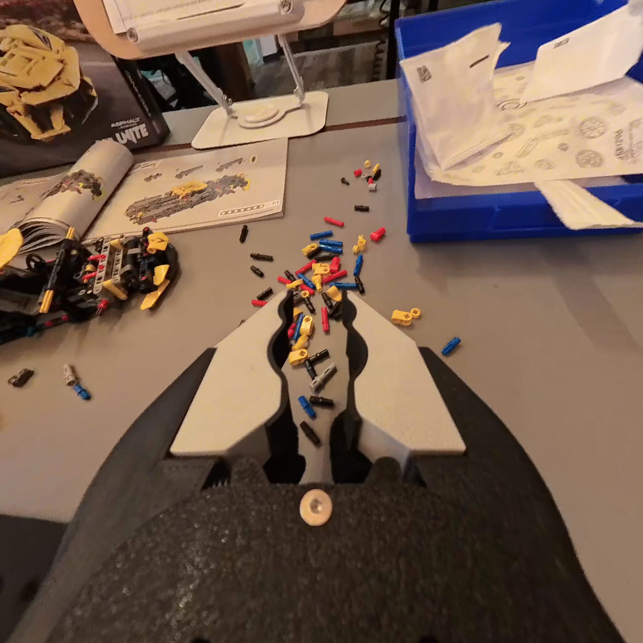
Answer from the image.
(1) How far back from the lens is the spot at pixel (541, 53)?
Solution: 27.8 cm
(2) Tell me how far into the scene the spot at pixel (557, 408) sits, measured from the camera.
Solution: 16.6 cm
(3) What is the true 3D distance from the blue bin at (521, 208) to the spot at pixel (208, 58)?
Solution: 182.8 cm
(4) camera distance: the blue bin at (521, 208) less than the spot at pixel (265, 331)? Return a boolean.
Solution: false
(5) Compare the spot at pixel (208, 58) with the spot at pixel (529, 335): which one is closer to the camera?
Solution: the spot at pixel (529, 335)
